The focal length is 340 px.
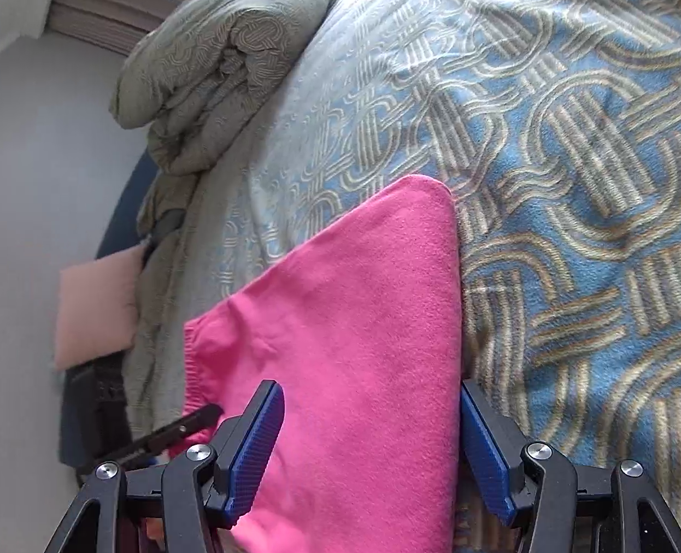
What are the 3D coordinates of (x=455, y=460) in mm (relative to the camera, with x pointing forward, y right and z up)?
(94, 37, -60)

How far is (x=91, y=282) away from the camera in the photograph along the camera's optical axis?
942 mm

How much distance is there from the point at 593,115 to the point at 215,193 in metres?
0.75

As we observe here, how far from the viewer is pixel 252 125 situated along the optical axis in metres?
0.68

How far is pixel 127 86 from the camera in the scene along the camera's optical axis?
659 mm

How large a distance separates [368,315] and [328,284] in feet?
0.12

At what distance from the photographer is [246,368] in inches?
9.55

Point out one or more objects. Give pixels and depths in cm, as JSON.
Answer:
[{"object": "pants", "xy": [366, 298], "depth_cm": 14.6}, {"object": "bunched grey-green duvet", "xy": [213, 79], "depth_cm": 66.1}, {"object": "pale pink cushion", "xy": [95, 309], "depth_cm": 89.8}]

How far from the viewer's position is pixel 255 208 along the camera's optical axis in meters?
0.44

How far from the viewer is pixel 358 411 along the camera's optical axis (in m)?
0.12

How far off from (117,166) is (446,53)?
5.397 feet

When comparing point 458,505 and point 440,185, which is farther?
point 440,185

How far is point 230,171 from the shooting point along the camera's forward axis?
2.228 feet

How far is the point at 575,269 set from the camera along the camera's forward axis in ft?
0.30

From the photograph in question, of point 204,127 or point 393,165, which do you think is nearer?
point 393,165

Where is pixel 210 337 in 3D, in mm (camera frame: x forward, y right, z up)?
(284, -117, -54)

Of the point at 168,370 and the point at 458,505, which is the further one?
the point at 168,370

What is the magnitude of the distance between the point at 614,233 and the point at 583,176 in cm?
2.6
